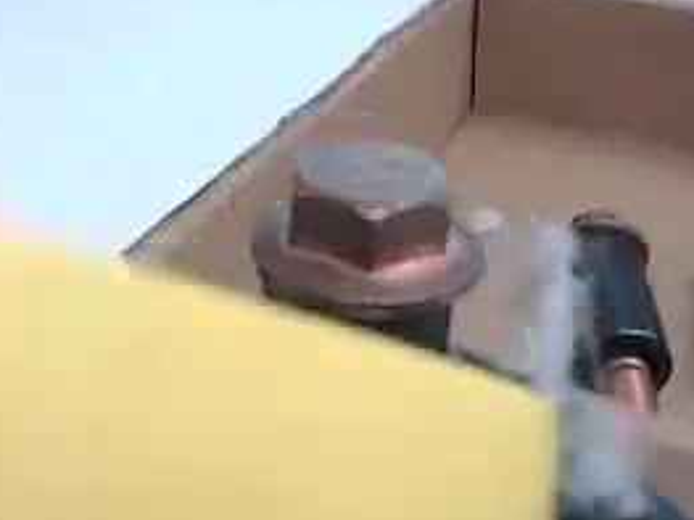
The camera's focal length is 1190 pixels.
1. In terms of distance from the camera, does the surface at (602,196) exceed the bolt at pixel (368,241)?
yes
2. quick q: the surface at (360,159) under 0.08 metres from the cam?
no
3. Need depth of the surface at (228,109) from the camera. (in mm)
358 millimetres
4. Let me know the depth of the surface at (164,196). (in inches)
12.5 inches
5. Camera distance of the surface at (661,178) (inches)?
11.3 inches
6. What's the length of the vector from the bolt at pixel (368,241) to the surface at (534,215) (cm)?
17.9 centimetres
